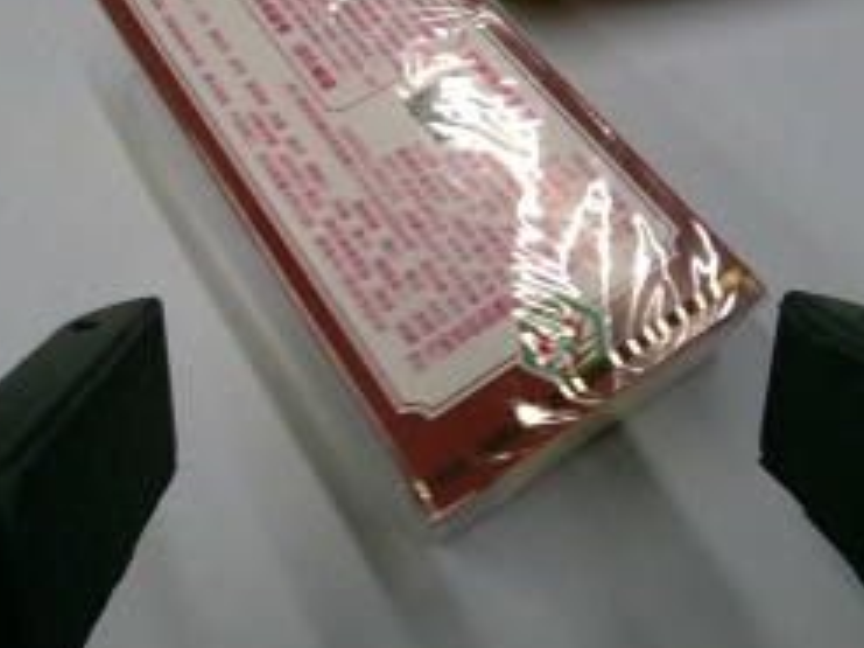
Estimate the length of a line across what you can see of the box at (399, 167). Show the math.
True span ≈ 5.7 cm
Endpoints: (266, 254), (551, 70)
Apparent span = √((551 − 266)² + (254 − 70)²) = 339 px
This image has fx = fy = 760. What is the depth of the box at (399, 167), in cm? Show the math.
Depth = focal length × true span / apparent span = 760 × 5.7 / 339 = 12.8 cm
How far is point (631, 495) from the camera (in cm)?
12.4
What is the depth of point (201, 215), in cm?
15.2
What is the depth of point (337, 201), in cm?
12.3
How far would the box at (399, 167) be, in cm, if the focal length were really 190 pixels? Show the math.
Depth = focal length × true span / apparent span = 190 × 5.7 / 339 = 3.2 cm
